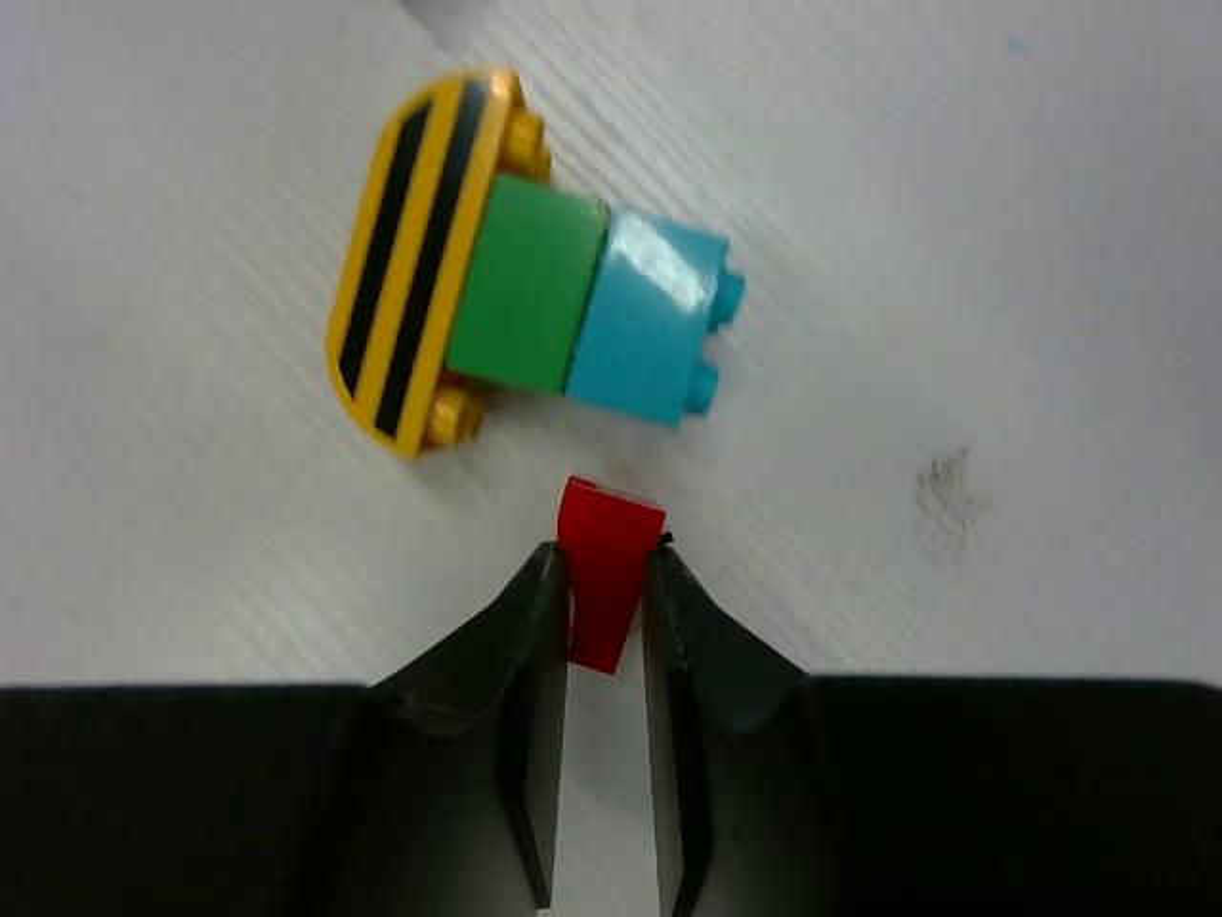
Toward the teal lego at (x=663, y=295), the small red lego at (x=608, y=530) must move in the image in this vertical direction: up.
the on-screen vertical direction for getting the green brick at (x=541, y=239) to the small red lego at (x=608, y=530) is down
